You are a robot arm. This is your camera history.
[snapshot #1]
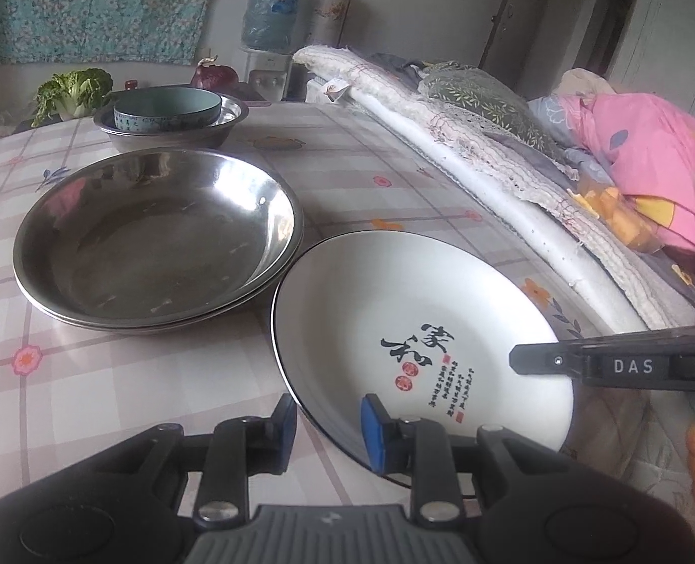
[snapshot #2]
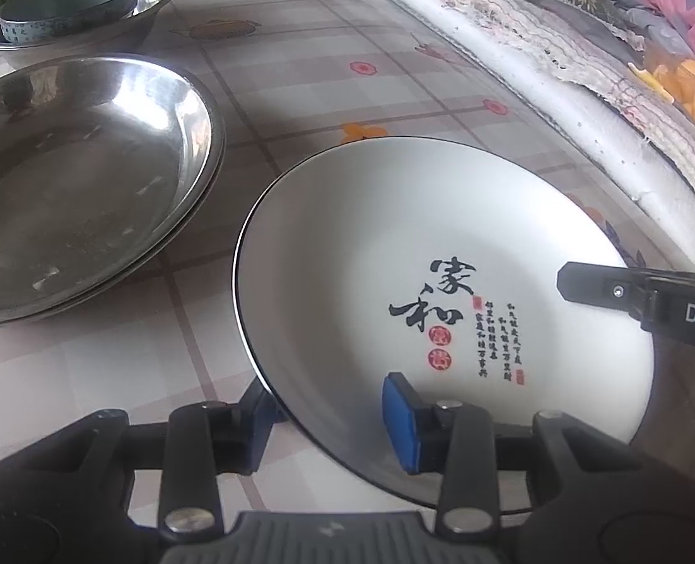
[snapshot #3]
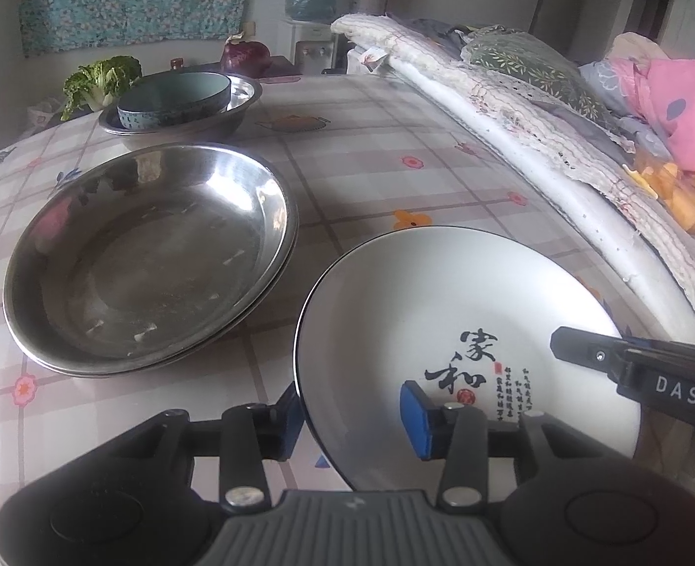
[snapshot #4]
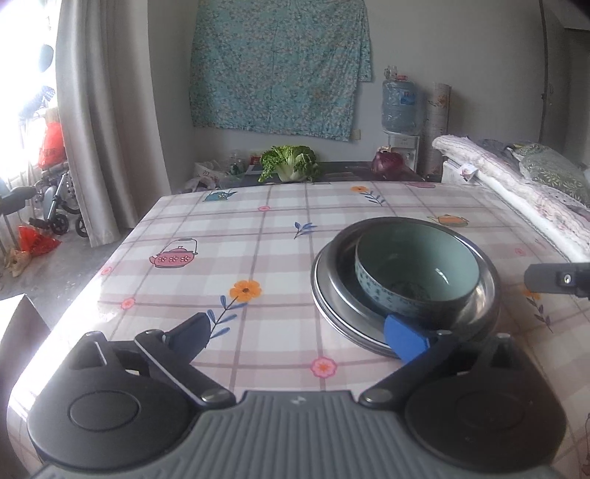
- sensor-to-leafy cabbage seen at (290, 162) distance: 698 mm
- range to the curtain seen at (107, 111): 1098 mm
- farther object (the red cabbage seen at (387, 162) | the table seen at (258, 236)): The red cabbage
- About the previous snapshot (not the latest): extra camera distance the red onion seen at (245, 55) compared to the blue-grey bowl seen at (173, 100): 226 mm
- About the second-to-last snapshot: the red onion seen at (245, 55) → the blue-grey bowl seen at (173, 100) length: 311 mm
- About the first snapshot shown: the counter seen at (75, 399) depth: 148 mm
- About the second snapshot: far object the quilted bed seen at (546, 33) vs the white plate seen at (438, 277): The quilted bed
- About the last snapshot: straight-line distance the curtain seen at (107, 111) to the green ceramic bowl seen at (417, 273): 1641 mm
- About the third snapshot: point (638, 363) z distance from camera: 118 mm
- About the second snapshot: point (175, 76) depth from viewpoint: 234 mm
